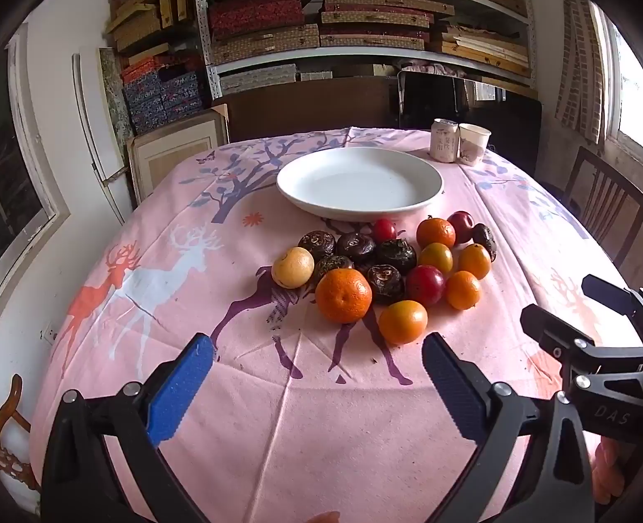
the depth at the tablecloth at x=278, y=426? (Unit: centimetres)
15.3 centimetres
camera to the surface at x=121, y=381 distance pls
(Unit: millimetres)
171 millimetres
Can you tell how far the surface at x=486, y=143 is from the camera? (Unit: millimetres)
417 millimetres
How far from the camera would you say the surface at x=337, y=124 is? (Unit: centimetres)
114.5 centimetres
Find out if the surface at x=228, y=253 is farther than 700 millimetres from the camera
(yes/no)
no
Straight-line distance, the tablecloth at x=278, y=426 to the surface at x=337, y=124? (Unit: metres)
1.282 metres
